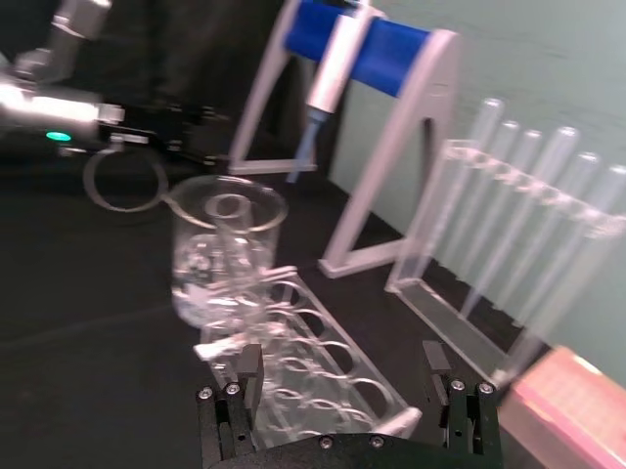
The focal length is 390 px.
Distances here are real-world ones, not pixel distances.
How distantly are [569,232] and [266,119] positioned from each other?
2.351ft

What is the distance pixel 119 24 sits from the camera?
2.402 ft

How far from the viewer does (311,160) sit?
72.1cm

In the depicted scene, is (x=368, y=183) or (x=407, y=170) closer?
(x=368, y=183)

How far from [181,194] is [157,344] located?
0.130m

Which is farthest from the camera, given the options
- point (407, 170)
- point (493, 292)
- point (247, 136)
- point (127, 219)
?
point (407, 170)

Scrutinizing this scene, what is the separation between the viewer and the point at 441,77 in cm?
37.5

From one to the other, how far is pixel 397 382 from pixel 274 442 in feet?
0.426

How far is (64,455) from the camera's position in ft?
0.808

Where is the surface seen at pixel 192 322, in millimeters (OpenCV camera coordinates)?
(-109, 80, 348)

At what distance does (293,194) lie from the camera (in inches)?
24.76

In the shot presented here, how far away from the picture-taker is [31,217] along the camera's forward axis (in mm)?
435

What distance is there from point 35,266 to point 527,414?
0.469 m

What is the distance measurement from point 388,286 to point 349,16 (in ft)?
1.009

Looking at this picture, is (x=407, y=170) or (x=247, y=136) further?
(x=407, y=170)

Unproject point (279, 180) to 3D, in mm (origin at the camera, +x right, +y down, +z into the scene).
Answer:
(-57, -94, 661)

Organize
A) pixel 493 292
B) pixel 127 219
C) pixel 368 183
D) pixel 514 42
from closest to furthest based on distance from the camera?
pixel 368 183 < pixel 127 219 < pixel 514 42 < pixel 493 292

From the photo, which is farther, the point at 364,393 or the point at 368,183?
the point at 368,183

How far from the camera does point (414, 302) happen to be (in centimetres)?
44.6

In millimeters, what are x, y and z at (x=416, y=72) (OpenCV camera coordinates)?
(100, -157, 369)

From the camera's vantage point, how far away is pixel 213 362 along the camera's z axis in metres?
0.323

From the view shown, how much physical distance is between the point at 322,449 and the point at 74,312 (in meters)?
0.323

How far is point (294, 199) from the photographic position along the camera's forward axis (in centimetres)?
61.8
